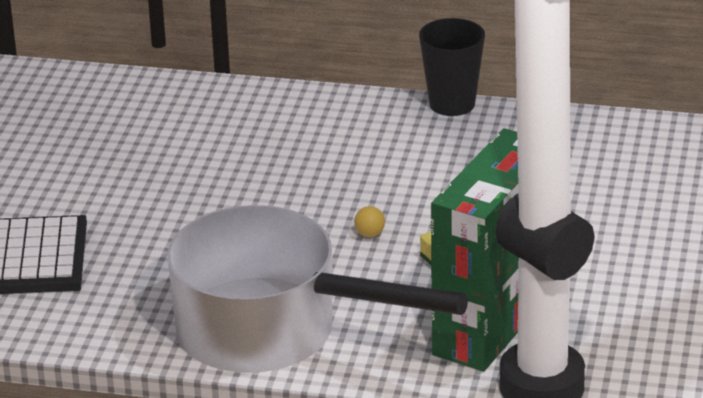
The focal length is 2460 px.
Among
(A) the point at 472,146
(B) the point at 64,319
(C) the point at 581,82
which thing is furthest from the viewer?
(C) the point at 581,82

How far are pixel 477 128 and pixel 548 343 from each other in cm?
53.0

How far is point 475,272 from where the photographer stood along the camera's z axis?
96.47 inches

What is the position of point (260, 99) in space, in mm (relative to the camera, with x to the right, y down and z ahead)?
(-110, -121, 2973)

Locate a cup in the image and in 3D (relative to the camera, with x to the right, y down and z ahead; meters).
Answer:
[452, 64], at (0.118, -0.158, 2.878)

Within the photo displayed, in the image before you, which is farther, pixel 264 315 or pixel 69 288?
pixel 69 288

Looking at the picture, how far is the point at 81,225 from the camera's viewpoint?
8.963 feet

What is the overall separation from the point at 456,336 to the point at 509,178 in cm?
17.4

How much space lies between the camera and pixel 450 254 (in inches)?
96.66

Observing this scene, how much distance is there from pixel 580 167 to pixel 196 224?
0.49 meters

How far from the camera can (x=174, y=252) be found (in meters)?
2.56

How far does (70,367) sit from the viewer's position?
8.334 feet

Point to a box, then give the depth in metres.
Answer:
(476, 257), 2.440 metres

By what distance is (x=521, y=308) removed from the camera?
7.935 feet

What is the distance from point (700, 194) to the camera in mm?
2776

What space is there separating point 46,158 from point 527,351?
71.5 cm

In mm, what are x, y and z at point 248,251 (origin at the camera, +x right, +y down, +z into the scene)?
(-111, 56, 2637)

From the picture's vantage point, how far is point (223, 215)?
260.7 cm

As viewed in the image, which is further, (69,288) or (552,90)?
(69,288)
